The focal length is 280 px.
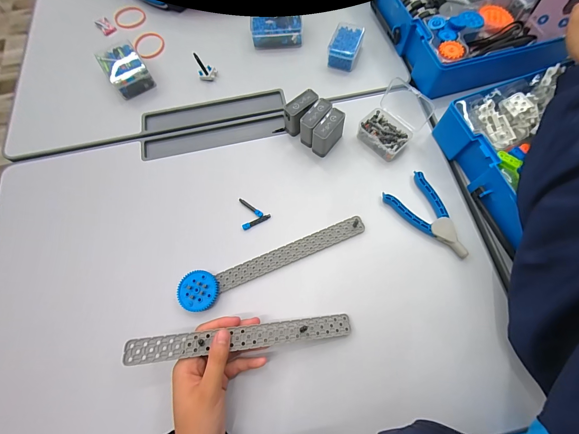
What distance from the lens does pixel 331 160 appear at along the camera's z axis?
0.43 metres

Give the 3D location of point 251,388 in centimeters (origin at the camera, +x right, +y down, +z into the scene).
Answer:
(-4.5, 20.7, 33.8)

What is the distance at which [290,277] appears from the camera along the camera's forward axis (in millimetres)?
377

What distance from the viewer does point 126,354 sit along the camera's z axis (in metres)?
0.29

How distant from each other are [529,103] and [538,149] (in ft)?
0.32

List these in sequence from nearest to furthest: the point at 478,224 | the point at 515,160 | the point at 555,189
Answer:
the point at 555,189 < the point at 515,160 < the point at 478,224

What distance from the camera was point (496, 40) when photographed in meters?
0.42

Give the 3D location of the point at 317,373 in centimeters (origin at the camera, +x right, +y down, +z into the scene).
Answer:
(3.5, 19.3, 34.4)

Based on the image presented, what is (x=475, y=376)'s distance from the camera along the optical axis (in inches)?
12.92

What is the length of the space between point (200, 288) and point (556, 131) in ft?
1.52

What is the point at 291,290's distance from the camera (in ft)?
1.23

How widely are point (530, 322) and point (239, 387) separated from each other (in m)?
0.33

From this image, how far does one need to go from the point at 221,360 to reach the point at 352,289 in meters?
0.18

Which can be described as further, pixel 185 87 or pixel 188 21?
pixel 188 21

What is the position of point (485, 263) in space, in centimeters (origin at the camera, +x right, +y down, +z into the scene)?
(26.6, 6.3, 36.8)

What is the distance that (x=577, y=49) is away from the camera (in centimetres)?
32.4

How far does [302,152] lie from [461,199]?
24.8 cm

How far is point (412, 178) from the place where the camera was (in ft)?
1.35

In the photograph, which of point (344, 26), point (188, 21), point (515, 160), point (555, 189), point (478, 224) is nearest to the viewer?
point (555, 189)

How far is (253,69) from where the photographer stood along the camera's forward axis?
1.653 ft

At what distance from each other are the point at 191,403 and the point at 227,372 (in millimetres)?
55

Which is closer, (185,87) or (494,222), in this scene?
(494,222)

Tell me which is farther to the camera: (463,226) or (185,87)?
(185,87)
